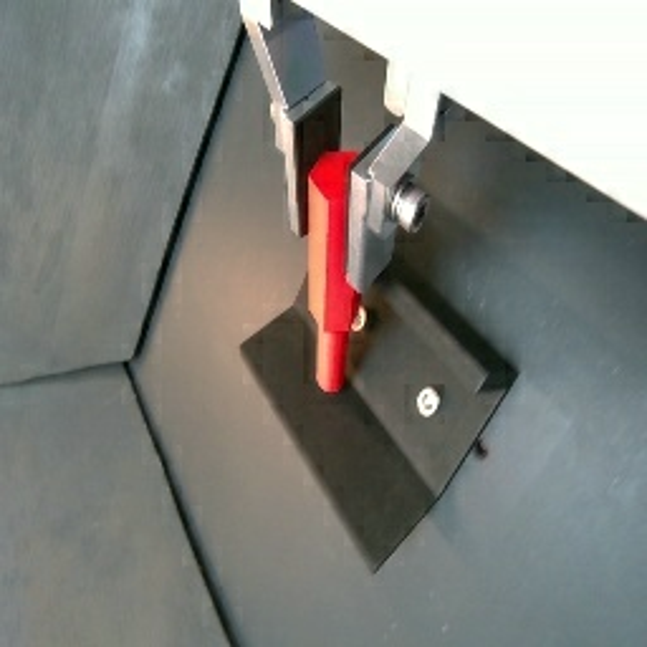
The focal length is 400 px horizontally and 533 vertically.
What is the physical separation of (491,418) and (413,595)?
80mm

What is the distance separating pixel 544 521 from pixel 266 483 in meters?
0.167

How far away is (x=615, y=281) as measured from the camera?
15.1cm

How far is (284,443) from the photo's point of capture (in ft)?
0.849

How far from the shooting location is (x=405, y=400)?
7.79 inches

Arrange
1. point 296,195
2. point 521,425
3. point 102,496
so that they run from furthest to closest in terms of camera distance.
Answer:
point 102,496
point 521,425
point 296,195

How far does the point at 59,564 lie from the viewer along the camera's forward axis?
309 mm

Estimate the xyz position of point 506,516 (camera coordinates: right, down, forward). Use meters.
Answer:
(0.084, 0.064, 0.172)

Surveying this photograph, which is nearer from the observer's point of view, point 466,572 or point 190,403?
point 466,572

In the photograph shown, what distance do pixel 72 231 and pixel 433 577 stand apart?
0.351 m

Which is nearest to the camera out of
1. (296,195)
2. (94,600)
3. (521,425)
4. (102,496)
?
(296,195)

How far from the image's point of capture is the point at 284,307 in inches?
10.38

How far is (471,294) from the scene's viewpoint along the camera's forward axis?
0.186 metres

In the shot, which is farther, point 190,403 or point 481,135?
point 190,403

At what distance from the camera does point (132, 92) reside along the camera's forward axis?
0.312 meters

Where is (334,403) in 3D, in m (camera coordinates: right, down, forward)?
(0.010, 0.032, 0.212)

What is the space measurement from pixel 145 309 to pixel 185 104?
5.64 inches

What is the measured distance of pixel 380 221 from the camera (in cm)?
11.5

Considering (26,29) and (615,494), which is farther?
(26,29)

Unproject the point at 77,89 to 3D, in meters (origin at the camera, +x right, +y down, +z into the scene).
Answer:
(-0.192, -0.141, 0.314)

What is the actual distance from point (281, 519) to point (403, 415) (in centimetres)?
10.8

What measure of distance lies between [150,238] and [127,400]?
0.121m

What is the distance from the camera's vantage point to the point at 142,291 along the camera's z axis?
0.360m
